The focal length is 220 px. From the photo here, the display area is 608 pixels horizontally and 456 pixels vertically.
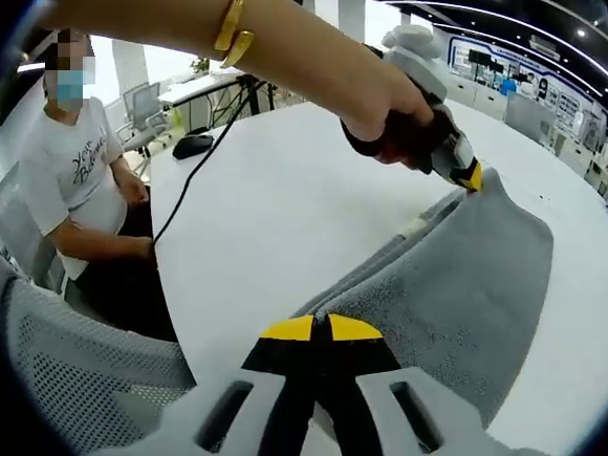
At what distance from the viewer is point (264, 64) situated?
0.10m

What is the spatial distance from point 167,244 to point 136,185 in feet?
1.65

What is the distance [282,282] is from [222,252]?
0.261 ft

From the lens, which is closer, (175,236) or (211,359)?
(211,359)

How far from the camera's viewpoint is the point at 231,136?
1.522 feet

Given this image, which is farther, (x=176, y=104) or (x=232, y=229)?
(x=176, y=104)

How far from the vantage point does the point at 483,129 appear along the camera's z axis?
1.630ft

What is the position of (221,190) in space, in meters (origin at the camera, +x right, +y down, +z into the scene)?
(-0.125, -0.056, 0.315)

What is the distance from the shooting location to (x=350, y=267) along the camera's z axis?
0.21 m

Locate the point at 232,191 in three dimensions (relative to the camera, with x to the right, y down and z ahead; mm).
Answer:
(-106, -53, 310)

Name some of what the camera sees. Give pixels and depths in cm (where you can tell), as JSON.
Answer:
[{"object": "table", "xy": [284, 203], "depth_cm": 28.0}, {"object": "towel", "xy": [462, 287]}]

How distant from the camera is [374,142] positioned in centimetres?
16.8

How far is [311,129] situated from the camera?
0.45 meters

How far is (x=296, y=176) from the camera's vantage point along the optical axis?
1.053 feet

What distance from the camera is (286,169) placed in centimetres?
33.9

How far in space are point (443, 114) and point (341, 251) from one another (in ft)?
0.54

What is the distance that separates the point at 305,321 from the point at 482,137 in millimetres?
684

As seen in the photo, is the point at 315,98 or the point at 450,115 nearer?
the point at 315,98
